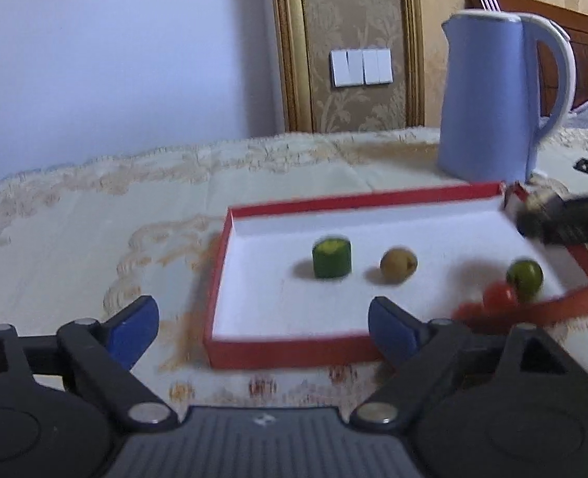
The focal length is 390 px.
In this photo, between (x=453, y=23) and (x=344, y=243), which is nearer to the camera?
(x=344, y=243)

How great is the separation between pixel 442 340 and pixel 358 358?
0.165 metres

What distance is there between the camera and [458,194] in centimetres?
40.0

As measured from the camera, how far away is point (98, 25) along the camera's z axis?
2.529 ft

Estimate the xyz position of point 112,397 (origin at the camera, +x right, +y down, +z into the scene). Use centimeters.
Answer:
(-3.4, 3.1, 6.4)

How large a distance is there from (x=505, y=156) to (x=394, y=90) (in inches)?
23.70

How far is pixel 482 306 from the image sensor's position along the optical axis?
25.3 cm

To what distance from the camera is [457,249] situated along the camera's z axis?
353 millimetres

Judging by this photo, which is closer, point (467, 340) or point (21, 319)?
point (467, 340)

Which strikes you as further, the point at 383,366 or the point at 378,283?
the point at 378,283

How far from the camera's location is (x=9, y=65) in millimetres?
730

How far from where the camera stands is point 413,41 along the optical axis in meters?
0.927

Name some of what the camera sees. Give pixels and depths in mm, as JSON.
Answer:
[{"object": "table", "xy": [66, 232], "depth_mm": 436}]

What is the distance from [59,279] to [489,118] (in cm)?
54.2

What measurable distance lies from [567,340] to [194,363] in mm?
280

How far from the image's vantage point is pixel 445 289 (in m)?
0.308

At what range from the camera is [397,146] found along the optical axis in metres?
0.639

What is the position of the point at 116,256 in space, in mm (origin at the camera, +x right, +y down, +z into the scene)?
(-187, 21, 383)
